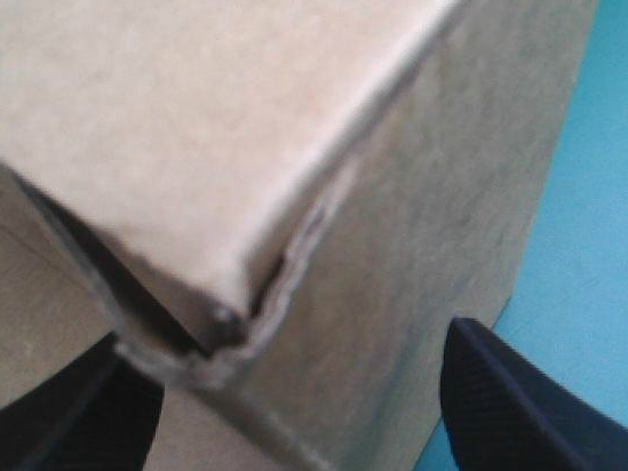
Not the pixel distance, the real one: how far is the surface at column 473, row 350 from the surface at column 268, row 466?
1: 2 in
2: 10 in
3: 4 in
4: 6 in
Answer: 4: 6 in
Work out how far the surface at column 429, row 448 is from the camera's viewpoint.
1: 4 in
2: 9 in
3: 18 in
Answer: 2: 9 in
I'm trying to figure out if the surface at column 473, row 350 or the surface at column 437, row 413 is closer to the camera. Which?
1: the surface at column 473, row 350
2: the surface at column 437, row 413
Answer: 1: the surface at column 473, row 350
Is it the surface at column 40, row 374 or the surface at column 268, row 466 that's closer to the camera?
1: the surface at column 268, row 466
2: the surface at column 40, row 374
Answer: 1: the surface at column 268, row 466
Tell me the distance between the camera and the surface at column 230, row 448.
1: 9 in
2: 7 in
3: 3 in
4: 5 in
Answer: 1: 9 in
In this picture, how far from the camera is the surface at column 167, row 448?
1: 56 in
2: 17 in
3: 9 in
4: 31 in
Answer: 3: 9 in
From the surface at column 429, row 448, how far is the surface at column 40, row 374?
1: 3 in
2: 7 in
Answer: 2: 7 in
